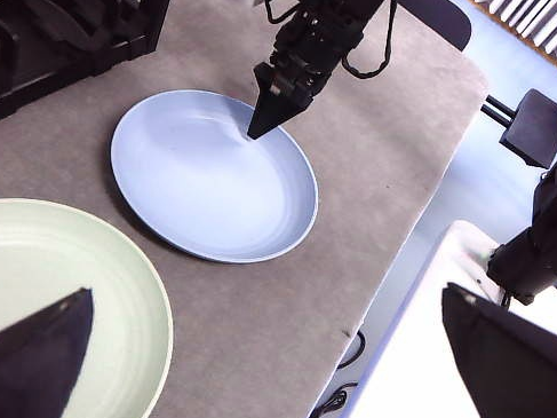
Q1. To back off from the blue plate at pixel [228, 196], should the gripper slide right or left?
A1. right

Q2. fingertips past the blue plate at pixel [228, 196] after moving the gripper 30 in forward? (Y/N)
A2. Y

